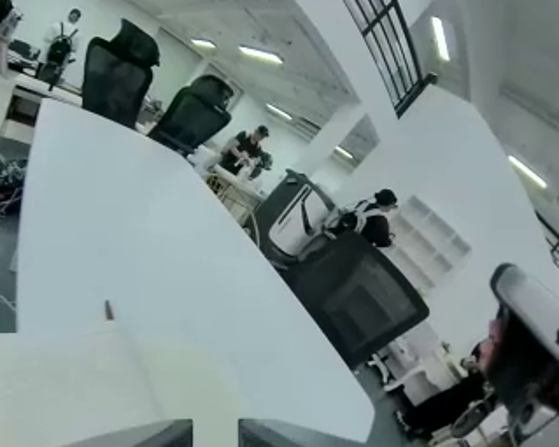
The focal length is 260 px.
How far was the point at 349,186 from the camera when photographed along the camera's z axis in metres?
4.185

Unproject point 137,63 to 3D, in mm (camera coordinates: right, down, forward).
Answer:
(-697, -904, 1226)

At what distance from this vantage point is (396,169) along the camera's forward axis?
3.852 m

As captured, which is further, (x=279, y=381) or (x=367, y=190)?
(x=367, y=190)

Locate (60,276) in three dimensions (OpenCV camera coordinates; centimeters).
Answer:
(-23.6, 4.7, 21.7)

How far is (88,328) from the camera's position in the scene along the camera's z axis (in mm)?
191

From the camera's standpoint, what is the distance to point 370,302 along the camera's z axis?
3.225 feet

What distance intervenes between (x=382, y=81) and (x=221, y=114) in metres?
2.821

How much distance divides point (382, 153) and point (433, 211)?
48.49 inches

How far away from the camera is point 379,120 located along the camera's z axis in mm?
3869

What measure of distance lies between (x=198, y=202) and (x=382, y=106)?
149.56 inches

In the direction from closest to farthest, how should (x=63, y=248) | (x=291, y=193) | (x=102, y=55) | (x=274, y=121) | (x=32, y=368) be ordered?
(x=32, y=368), (x=63, y=248), (x=102, y=55), (x=291, y=193), (x=274, y=121)

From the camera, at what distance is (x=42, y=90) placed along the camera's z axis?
59.81 inches

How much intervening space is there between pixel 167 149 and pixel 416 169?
11.738 ft

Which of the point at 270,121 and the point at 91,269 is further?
the point at 270,121

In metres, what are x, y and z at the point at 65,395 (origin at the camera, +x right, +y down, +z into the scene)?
(-0.157, 0.125, 0.125)

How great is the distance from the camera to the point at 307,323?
58.5 centimetres

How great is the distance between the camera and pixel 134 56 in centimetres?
117.9

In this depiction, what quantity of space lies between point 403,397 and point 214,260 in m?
3.016

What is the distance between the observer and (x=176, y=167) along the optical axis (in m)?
0.904

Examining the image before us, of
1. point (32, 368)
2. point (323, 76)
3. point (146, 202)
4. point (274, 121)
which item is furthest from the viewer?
point (274, 121)

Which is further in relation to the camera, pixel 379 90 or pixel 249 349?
pixel 379 90

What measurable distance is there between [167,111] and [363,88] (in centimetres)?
283.8
